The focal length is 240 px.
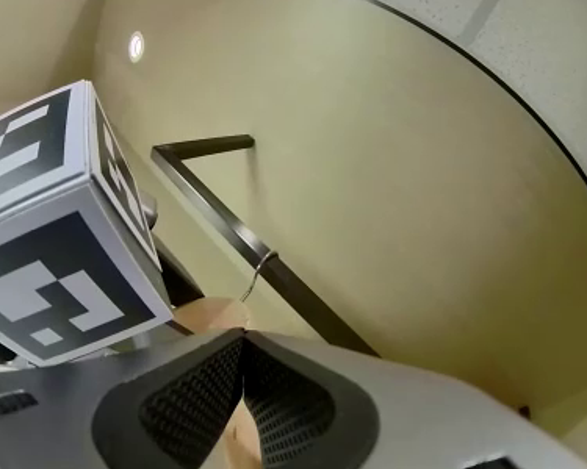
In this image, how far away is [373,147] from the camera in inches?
12.60

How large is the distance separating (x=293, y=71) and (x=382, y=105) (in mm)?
146

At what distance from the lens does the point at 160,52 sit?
40.6 centimetres

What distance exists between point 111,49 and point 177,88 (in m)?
0.403

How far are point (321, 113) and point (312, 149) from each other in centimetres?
5.7

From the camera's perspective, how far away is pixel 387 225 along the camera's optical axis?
1.162 ft

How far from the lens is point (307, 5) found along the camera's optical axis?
10.38 inches

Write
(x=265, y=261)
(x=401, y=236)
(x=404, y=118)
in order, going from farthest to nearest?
1. (x=401, y=236)
2. (x=404, y=118)
3. (x=265, y=261)

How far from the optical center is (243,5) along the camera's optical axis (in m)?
0.295

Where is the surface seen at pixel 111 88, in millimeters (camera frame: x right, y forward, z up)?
(-577, 538, 475)

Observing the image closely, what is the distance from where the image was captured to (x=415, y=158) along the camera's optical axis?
300 mm

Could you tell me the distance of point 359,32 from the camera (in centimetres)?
25.8

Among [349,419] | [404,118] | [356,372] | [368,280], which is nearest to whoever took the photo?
[349,419]

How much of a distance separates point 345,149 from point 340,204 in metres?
0.085

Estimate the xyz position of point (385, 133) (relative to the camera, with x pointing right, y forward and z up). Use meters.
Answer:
(0.130, 0.304, 0.134)

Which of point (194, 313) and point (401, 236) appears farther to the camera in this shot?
point (401, 236)

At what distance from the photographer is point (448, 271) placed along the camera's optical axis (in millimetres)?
335

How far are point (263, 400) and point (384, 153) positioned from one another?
0.320m

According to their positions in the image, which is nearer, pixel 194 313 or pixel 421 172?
pixel 194 313

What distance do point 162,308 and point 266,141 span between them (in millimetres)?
366

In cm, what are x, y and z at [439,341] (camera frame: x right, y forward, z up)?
(25.6, 38.1, -18.7)

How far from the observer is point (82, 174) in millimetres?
37

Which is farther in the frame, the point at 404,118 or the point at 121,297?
the point at 404,118
